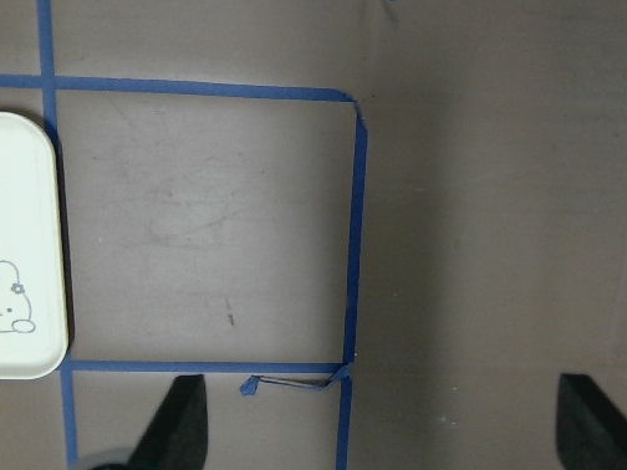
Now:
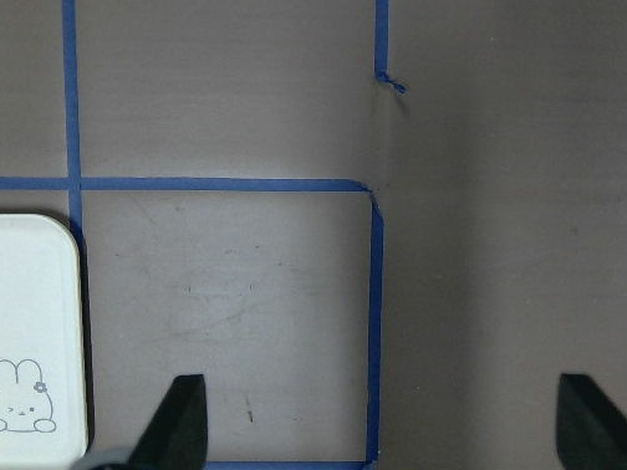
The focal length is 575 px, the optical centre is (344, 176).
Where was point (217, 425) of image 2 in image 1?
[196, 328]
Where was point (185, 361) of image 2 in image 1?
[167, 266]
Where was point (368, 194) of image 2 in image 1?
[353, 105]
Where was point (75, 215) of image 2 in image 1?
[49, 115]
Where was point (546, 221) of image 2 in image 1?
[526, 138]
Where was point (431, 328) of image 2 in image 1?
[408, 239]
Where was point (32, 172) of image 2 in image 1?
[4, 68]
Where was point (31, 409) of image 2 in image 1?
[9, 310]
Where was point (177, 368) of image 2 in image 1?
[158, 273]
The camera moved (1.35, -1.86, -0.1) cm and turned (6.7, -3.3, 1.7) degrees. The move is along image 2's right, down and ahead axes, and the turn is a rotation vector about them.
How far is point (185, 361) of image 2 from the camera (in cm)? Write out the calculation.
Same point in image 1: (167, 266)
Lens distortion: small
With the camera's turn undone = (167, 266) rotated by (-6.7, 3.3, -1.7) degrees = (202, 339)
Shift in y = 339 - 361 = -22 px
Pixels from centre = 339 - 176 = 163 px
Depth = (focal length · move down - pixels from centre · move ahead) / shift = (575 · (-1.86) - 163 · (-0.1)) / (-22) = (-1069.5 - (-16.3)) / (-22) = -1053.2 / (-22) = 47.9 cm
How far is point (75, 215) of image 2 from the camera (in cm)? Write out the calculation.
Same point in image 1: (49, 115)
Lens distortion: small
With the camera's turn undone = (49, 115) rotated by (-6.7, 3.3, -1.7) degrees = (90, 191)
Shift in y = 191 - 215 = -24 px
Pixels from centre = 191 - 176 = 15 px
Depth = (focal length · move down - pixels from centre · move ahead) / shift = (575 · (-1.86) - 15 · (-0.1)) / (-24) = (-1069.5 - (-1.5)) / (-24) = -1068 / (-24) = 44.5 cm
